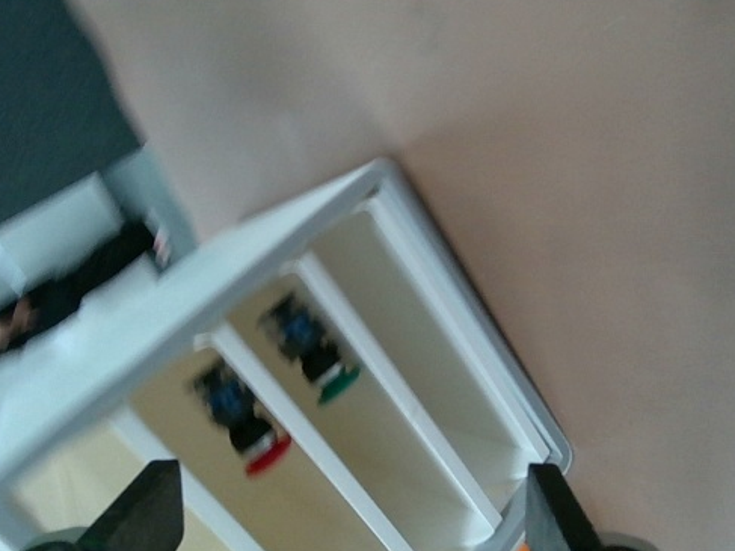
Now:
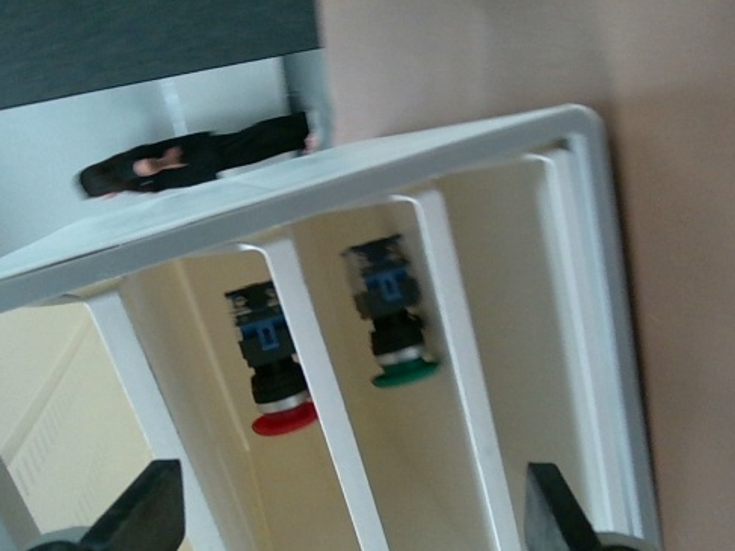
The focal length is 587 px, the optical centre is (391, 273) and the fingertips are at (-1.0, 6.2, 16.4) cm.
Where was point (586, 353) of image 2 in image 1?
[452, 321]
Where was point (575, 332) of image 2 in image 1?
[440, 310]
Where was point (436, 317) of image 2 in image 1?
[343, 337]
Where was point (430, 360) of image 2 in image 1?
[351, 368]
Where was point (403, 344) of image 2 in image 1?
[327, 366]
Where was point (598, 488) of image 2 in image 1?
[507, 416]
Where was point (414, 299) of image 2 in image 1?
[322, 331]
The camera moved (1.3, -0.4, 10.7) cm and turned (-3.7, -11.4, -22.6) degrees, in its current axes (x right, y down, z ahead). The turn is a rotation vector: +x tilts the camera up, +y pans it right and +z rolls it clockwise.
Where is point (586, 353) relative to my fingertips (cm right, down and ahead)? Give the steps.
In image 1: (452, 321)
Lens distortion: small
With the camera's turn undone = (452, 321) rotated by (3.7, 11.4, 22.6) degrees = (554, 329)
Disparity in x = 554 - 586 = -32 px
Pixels from centre = 554 - 391 = 163 px
Depth = (focal length · move right - pixels from centre · move ahead) / disparity = (587 · 1.3 - 163 · 10.7) / (-32) = (763.1 - 1744.1) / (-32) = -981 / (-32) = 30.7 cm
Right of the camera = (x - centre x) · depth / focal length = (586 - 391) · 30.7 / 587 = 10.2 cm
Down from the camera = (y - centre y) · depth / focal length = (353 - 273) · 30.7 / 587 = 4.2 cm
From the fingertips = (right, down, depth) - fingertips = (10.2, 4.2, 30.7) - (-1.0, 6.2, 16.4) = (11.2, -2.0, 14.3) cm
Would the fingertips close on that exact spot? no
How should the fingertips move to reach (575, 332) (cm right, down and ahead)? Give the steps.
In image 1: (440, 310)
Lens distortion: small
With the camera's turn undone = (440, 310) rotated by (3.7, 11.4, 22.6) degrees = (546, 313)
Disparity in x = 546 - 575 = -29 px
Pixels from centre = 546 - 391 = 155 px
Depth = (focal length · move right - pixels from centre · move ahead) / disparity = (587 · 1.3 - 155 · 10.7) / (-29) = (763.1 - 1658.5) / (-29) = -895.4 / (-29) = 30.9 cm
Right of the camera = (x - centre x) · depth / focal length = (575 - 391) · 30.9 / 587 = 9.7 cm
Down from the camera = (y - centre y) · depth / focal length = (332 - 273) · 30.9 / 587 = 3.1 cm
From the fingertips = (right, down, depth) - fingertips = (9.7, 3.1, 30.9) - (-1.0, 6.2, 16.4) = (10.7, -3.1, 14.5) cm
Would the fingertips close on that exact spot? no
